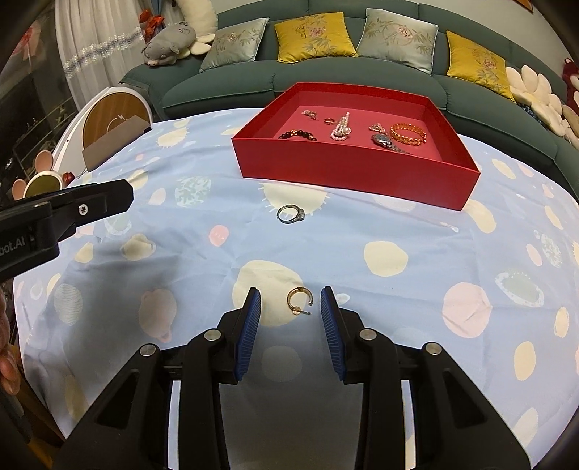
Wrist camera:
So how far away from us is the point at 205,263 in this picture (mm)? 169
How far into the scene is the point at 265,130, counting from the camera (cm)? 26.0
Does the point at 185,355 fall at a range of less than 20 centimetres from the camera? yes
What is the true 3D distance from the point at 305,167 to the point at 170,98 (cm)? 120.0
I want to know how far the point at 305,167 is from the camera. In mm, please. 200
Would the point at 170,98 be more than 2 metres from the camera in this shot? no
